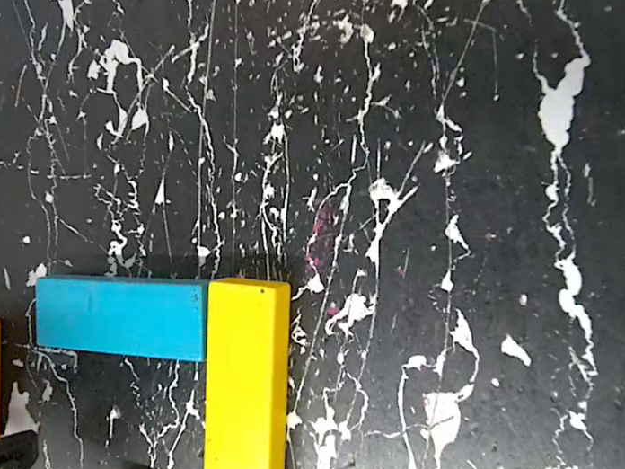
**Question:** Hey, how wide's the teal block at (127, 317)? (in centimeters) A rough figure will do.
**Answer:** That'd be about 3cm.

